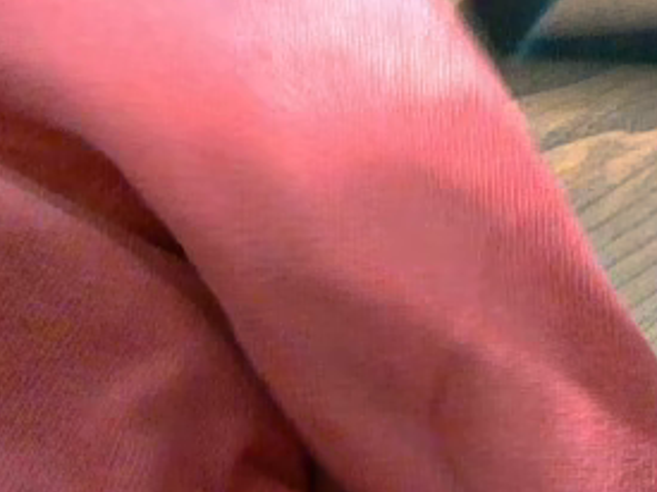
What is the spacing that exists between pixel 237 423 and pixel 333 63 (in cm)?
6.0

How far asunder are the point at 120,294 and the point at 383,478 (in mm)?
50

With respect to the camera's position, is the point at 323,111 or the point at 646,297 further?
the point at 646,297

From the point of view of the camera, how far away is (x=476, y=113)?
0.125m

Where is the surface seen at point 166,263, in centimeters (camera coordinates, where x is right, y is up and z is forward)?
(-2.6, -0.3, 13.1)

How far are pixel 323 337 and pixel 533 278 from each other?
0.111 ft

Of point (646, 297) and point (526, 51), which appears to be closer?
point (526, 51)

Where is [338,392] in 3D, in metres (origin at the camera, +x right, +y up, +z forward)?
(0.002, -0.023, 0.123)

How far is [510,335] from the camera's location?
0.116m

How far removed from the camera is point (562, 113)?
19.9cm

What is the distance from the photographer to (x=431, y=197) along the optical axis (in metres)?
0.122

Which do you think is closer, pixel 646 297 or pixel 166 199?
pixel 166 199

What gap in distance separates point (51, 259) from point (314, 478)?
57 mm

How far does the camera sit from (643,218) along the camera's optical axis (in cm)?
20.3

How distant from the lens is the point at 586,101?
0.662 ft

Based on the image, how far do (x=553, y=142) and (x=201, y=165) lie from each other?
109 mm

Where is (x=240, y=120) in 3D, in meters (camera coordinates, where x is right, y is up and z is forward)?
(-0.013, 0.020, 0.123)

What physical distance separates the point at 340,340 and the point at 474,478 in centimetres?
3.0

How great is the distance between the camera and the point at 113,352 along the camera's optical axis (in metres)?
0.121

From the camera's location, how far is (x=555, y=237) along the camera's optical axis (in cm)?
11.9

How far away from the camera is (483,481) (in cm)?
11.7
